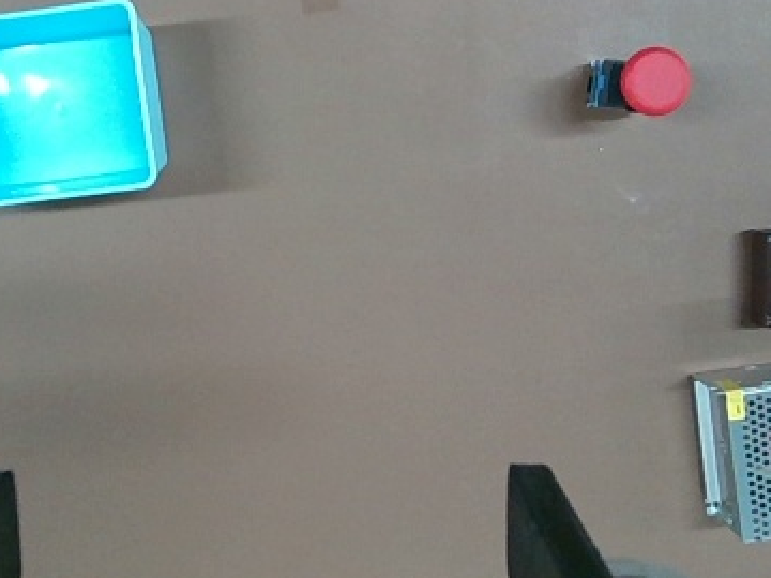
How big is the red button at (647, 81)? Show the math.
Physical span: about 4.0 cm
Opposite edges: (620, 81), (690, 81)
Span in the image = 690 - 620 = 70 px
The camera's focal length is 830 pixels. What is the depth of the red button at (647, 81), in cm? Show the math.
Distance from the camera = focal length * physical span / span in the image = 830 * 4.0 / 70 = 47.4 cm
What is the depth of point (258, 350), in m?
0.55
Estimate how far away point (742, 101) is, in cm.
53.7
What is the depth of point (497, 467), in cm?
55.9
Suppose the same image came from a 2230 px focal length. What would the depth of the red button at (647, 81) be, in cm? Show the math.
Distance from the camera = focal length * physical span / span in the image = 2230 * 4.0 / 70 = 127.4 cm
